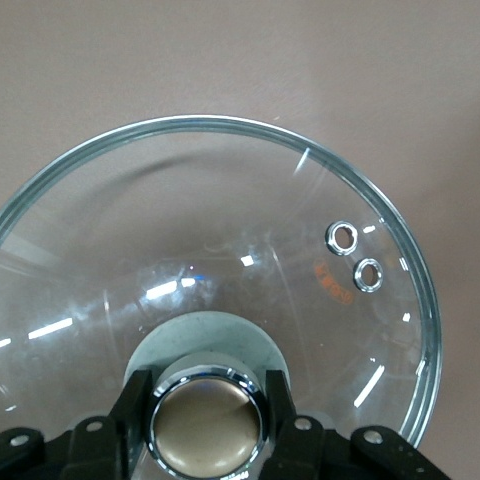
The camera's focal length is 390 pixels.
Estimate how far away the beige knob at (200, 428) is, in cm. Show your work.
True size ≈ 3.6 cm
Endpoints: (153, 428), (259, 428)
Apparent size = 259 - 153 = 106 px
Distance from the camera = focal length × true size / apparent size = 390 × 3.6 / 106 = 13.2 cm
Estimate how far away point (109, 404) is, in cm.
26.6
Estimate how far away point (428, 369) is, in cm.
20.5
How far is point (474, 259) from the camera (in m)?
0.288
